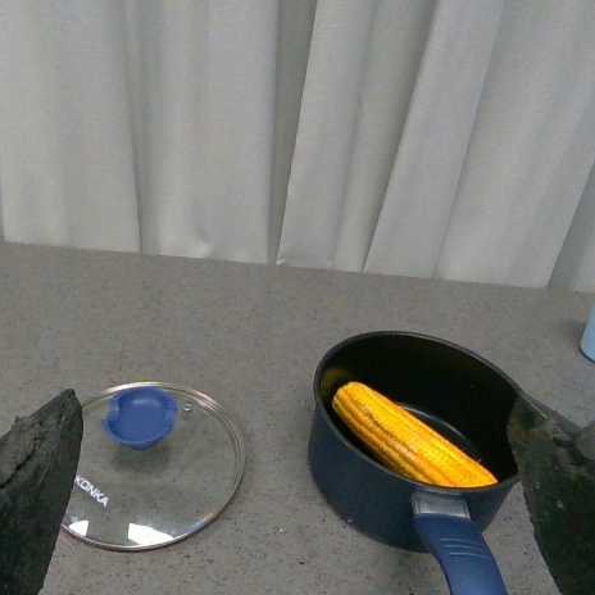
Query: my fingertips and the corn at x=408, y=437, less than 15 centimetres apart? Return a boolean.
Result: false
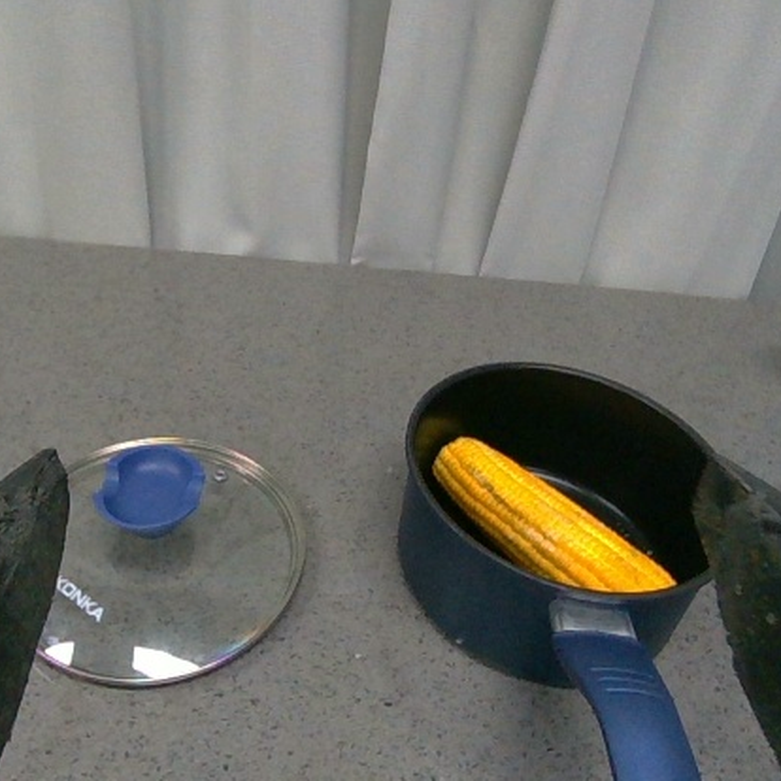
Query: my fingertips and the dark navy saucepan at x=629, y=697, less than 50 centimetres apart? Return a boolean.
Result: true
